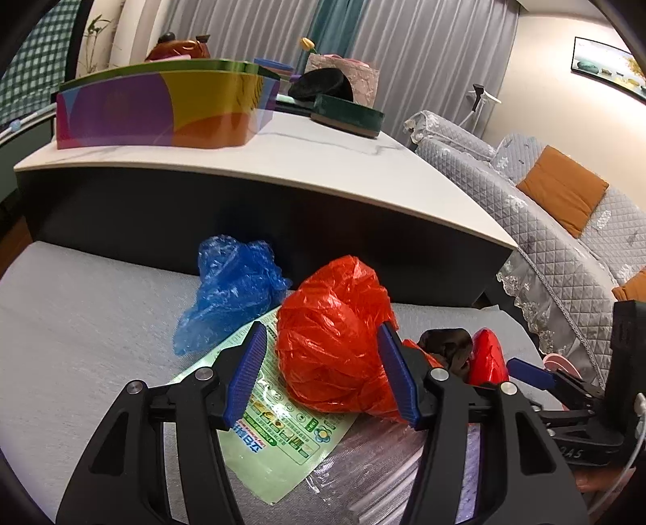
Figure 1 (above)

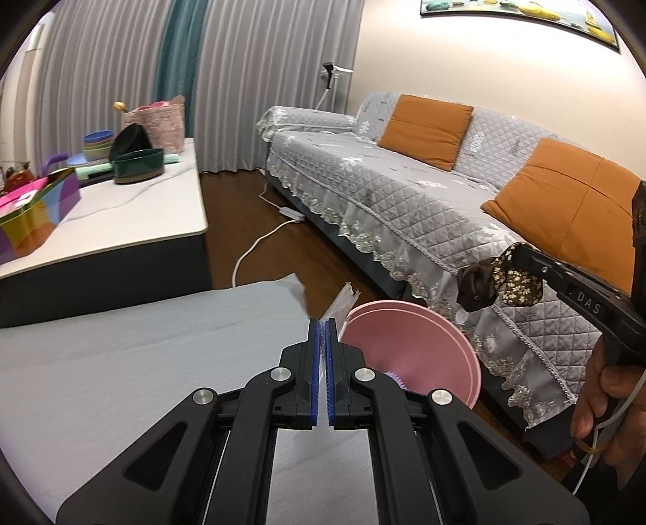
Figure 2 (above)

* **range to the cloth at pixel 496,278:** 18 centimetres
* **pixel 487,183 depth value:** 91 centimetres
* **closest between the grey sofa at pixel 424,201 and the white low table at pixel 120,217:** The white low table
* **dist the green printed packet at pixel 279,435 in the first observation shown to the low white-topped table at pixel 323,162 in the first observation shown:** 21 centimetres
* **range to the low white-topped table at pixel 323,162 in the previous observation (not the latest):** 21 centimetres
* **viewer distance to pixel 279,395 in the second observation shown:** 7 centimetres
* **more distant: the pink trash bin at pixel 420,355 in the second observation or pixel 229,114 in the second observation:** Pixel 229,114 in the second observation
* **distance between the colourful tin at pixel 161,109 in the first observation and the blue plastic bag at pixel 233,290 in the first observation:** 16 centimetres
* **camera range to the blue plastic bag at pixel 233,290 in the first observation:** 15 centimetres
